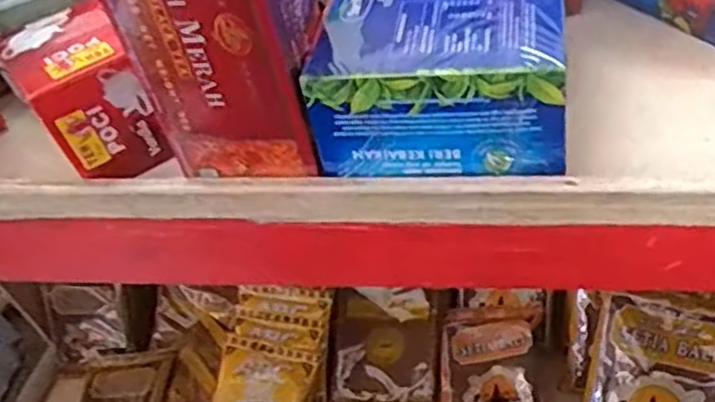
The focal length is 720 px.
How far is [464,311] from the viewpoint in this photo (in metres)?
0.729

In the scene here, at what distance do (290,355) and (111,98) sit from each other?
0.409m

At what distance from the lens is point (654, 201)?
0.294m

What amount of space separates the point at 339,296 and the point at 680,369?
0.335m

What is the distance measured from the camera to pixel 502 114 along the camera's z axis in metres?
0.295

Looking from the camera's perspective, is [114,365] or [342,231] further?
[114,365]

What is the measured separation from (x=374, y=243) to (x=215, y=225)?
76 millimetres

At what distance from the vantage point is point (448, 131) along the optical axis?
1.008 feet

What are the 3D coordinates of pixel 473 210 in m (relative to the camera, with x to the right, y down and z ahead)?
(0.052, 0.004, 0.319)

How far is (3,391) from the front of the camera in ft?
2.770

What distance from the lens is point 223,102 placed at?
322mm

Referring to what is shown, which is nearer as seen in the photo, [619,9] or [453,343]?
[619,9]

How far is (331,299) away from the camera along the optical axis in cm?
72.6

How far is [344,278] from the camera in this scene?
1.232 ft

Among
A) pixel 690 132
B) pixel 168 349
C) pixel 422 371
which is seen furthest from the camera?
pixel 168 349

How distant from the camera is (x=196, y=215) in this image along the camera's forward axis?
36.1cm

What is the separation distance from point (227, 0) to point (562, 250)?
0.175m

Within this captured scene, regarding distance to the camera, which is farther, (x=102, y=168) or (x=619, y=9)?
(x=619, y=9)

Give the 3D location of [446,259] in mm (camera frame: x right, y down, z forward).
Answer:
(43, 28, 347)

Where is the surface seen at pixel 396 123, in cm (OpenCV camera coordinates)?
(1.7, -3.2, 31.0)

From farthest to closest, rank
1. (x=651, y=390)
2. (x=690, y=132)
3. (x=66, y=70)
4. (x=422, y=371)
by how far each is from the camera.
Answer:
(x=422, y=371), (x=651, y=390), (x=66, y=70), (x=690, y=132)

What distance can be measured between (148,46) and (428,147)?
11.7cm

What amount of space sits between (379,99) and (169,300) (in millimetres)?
576
